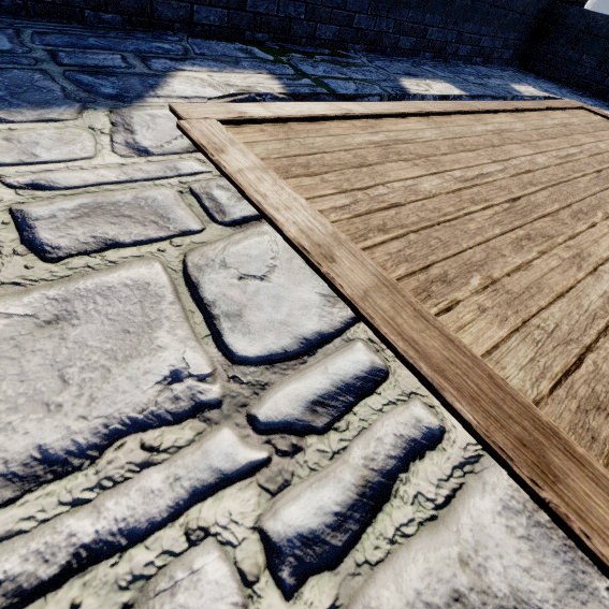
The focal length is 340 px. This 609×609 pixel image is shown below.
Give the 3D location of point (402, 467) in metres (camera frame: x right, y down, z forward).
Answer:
(0.22, 0.37, 0.80)

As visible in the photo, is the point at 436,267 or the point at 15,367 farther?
the point at 436,267

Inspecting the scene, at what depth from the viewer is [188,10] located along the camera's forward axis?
2992 millimetres

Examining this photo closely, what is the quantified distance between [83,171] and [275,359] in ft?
3.57

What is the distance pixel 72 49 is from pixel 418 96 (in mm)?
2988

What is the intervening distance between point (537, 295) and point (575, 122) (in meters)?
4.14

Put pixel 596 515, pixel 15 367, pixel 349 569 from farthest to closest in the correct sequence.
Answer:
pixel 596 515
pixel 15 367
pixel 349 569

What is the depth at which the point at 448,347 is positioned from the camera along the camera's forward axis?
105 centimetres

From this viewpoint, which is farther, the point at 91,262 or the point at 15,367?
the point at 91,262

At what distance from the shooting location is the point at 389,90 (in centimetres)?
325

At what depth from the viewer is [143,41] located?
2.62 m

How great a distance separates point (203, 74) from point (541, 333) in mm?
2604

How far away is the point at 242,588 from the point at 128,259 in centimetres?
88

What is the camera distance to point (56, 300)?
877 millimetres

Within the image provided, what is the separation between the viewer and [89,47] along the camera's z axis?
2252 mm

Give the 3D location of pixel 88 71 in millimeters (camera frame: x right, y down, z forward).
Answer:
(-1295, -1397, 1965)

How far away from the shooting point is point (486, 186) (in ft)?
6.93

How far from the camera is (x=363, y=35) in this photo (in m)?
4.26

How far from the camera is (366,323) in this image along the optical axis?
107cm

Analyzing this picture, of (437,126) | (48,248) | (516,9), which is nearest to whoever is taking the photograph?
(48,248)

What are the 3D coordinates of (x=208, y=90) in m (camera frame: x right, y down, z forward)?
(-0.63, -1.40, 2.19)

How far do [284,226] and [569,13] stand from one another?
26.8 feet
